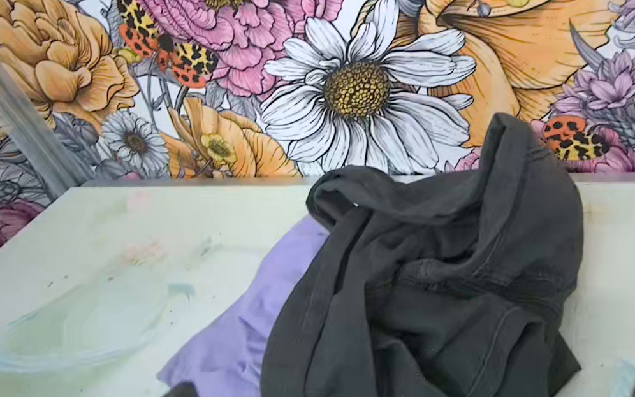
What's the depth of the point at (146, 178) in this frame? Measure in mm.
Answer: 911
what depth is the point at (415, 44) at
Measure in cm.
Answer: 51.5
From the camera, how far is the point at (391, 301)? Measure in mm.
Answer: 373
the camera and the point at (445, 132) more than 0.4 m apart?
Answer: yes
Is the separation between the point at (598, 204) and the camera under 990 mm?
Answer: yes
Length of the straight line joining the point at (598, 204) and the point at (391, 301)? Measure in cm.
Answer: 29.6
